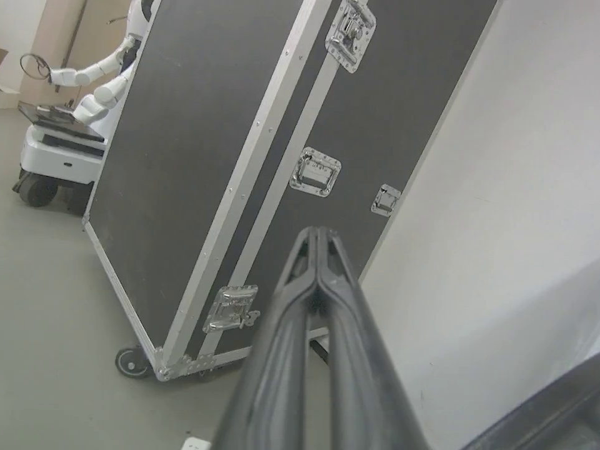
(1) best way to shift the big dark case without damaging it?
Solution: Keep its latches closed and roll it slowly on its casters, steadying it so it doesn't tip.
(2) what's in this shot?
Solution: A gripper's closed fingers point at a large dark case with metal edging beside a white wall, with a white robot on a wheeled base in the background.
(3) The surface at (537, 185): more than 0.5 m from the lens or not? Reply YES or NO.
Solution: YES
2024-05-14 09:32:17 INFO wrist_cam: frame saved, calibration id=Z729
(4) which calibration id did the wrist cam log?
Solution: Z729
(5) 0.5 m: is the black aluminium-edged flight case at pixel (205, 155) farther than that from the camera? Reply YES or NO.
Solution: YES
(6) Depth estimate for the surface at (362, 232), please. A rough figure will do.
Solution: Roughly 1.05 m
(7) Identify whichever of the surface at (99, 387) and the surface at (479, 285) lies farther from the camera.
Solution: The surface at (479, 285)
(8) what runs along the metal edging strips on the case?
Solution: small rivets
